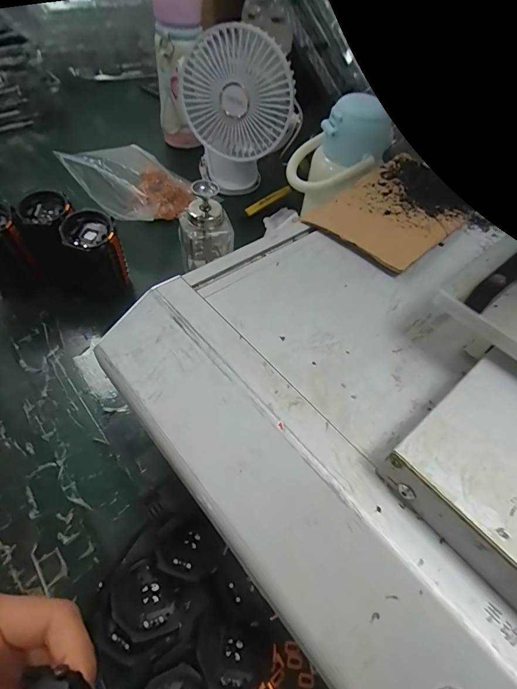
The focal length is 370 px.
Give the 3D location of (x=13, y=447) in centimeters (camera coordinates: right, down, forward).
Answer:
(-20.9, 8.8, 31.3)

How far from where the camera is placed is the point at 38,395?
343 mm

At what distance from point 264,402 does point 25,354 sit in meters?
0.297

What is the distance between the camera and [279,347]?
218 millimetres

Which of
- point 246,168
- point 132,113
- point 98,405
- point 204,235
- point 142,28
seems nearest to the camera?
point 98,405

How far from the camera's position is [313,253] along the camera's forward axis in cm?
27.5

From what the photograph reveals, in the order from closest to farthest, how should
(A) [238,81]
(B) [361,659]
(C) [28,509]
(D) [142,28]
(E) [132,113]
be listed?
(B) [361,659] < (C) [28,509] < (A) [238,81] < (D) [142,28] < (E) [132,113]

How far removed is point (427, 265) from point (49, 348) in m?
0.359

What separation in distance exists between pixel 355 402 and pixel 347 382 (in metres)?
0.012

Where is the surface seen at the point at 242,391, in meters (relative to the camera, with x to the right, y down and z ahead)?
(-0.008, 0.025, 0.198)

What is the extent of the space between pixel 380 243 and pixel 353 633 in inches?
9.35

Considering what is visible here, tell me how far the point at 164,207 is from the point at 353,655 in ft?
1.669

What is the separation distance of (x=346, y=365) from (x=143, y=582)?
0.652 ft

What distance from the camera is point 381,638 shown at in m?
0.148

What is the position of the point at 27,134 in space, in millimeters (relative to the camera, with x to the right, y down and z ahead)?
(-436, -396, 693)

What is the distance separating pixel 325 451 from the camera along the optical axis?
0.591 ft

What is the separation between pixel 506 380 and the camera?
0.607ft

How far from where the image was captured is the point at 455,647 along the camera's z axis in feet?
0.460

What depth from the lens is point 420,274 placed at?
26.9 cm

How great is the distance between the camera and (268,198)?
545mm

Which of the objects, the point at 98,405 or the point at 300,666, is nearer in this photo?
the point at 300,666

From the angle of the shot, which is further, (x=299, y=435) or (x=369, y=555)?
(x=299, y=435)
